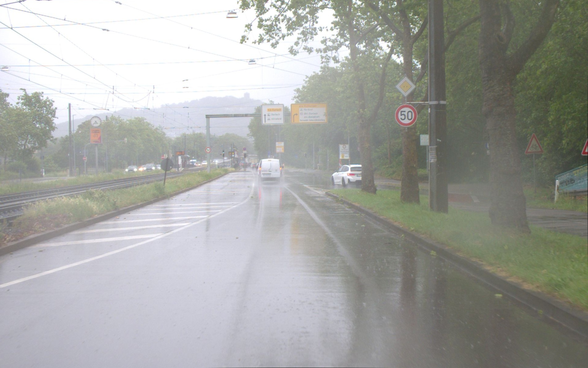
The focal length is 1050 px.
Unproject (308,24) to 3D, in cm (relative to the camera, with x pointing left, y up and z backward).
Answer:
(-64, 589, -3992)

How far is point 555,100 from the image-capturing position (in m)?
62.8

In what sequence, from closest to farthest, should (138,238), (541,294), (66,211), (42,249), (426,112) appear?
(541,294)
(42,249)
(138,238)
(66,211)
(426,112)

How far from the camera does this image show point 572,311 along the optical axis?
10.2 meters

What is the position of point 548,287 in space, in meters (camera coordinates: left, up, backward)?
(-2.82, -1.16, -11.53)

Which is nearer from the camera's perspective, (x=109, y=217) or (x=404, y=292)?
(x=109, y=217)

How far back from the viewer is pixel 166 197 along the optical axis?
3976 cm

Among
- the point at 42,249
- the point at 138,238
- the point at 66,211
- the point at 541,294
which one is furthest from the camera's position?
the point at 66,211

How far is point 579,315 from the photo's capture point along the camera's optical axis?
9780 millimetres

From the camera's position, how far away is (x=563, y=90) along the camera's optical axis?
6133 cm

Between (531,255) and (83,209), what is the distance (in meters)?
12.6

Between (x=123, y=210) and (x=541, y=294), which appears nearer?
(x=541, y=294)

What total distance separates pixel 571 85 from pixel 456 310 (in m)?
27.9

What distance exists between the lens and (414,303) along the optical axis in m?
28.2

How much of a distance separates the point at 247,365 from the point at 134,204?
2451cm

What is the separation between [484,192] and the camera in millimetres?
27800

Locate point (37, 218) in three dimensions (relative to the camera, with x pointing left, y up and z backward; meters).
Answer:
(5.89, -0.87, -24.24)

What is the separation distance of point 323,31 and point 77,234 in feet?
71.8

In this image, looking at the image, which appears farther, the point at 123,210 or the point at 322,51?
the point at 322,51

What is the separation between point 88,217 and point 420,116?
369 inches

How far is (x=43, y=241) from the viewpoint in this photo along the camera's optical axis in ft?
62.4

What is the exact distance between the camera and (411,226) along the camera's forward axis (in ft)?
74.6

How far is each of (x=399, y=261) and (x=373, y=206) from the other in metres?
4.79
